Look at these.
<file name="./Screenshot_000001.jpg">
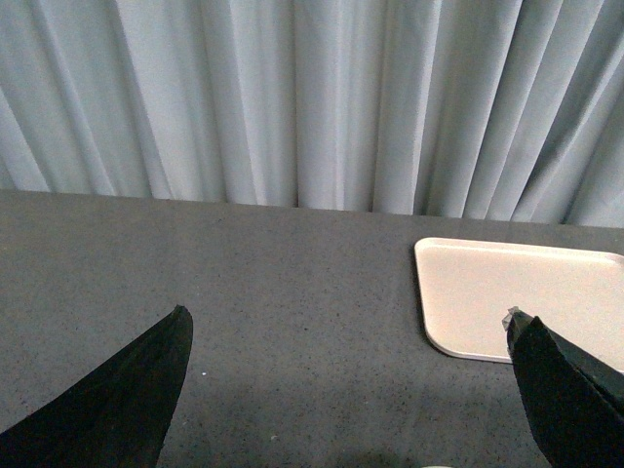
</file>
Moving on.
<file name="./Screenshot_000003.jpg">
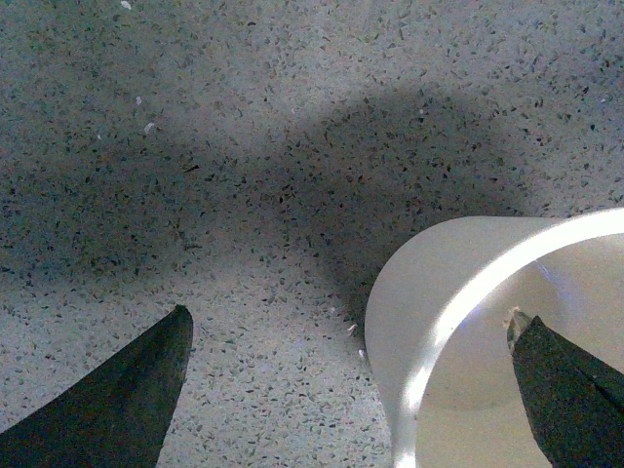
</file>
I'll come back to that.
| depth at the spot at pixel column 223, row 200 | 15.1cm |
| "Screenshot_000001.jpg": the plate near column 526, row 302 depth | 47.8cm |
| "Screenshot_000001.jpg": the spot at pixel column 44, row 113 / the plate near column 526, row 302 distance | 80.0cm |
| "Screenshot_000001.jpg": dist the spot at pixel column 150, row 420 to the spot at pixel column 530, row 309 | 49.0cm |
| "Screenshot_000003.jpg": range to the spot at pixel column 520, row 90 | 15.1cm |
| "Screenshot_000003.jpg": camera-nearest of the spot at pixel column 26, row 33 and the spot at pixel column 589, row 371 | the spot at pixel column 589, row 371 |
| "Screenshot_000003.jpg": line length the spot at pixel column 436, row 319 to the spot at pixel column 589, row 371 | 3.3cm |
